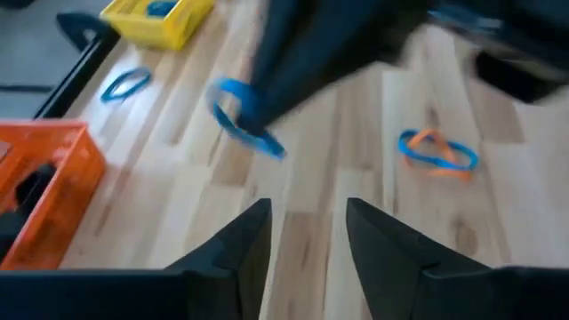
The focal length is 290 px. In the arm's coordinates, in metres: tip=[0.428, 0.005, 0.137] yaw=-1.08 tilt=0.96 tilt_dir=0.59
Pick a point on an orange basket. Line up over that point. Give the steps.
Orange basket: pixel (56, 142)
Going straight down, the gripper lands at: (326, 289)
Error right in the image ≈ -0.278 m
Error up in the image ≈ 0.148 m
Image right, in the arm's axes = (cos(yaw), sin(yaw)) = (cos(-1.08), sin(-1.08)) = (0.471, -0.882)
Image up, in the arm's axes = (-sin(yaw), cos(yaw)) = (0.882, 0.471)
Move = error right * image right + error up * image up = -0.278 * (0.471, -0.882) + 0.148 * (0.882, 0.471) = (0.000, 0.315) m
Goal = tip + move = (0.428, 0.005) + (0.000, 0.315) = (0.428, 0.320) m
Distance to move = sqrt(0.000^2 + 0.315^2) = 0.315 m
Lined up already (within 0.02 m)? 0.315 >= 0.02, so no
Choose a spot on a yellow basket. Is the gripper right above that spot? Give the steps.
Yellow basket: pixel (164, 32)
Going straight down, the gripper lands at: (326, 289)
Error right in the image ≈ -0.192 m
Error up in the image ≈ 0.325 m
Image right, in the arm's axes = (cos(yaw), sin(yaw)) = (cos(-1.08), sin(-1.08)) = (0.471, -0.882)
Image up, in the arm's axes = (-sin(yaw), cos(yaw)) = (0.882, 0.471)
Move = error right * image right + error up * image up = -0.192 * (0.471, -0.882) + 0.325 * (0.882, 0.471) = (0.196, 0.322) m
Goal = tip + move = (0.428, 0.005) + (0.196, 0.322) = (0.624, 0.327) m
Distance to move = sqrt(0.196^2 + 0.322^2) = 0.377 m
Lined up (within 0.02 m)? 0.377 >= 0.02, so no
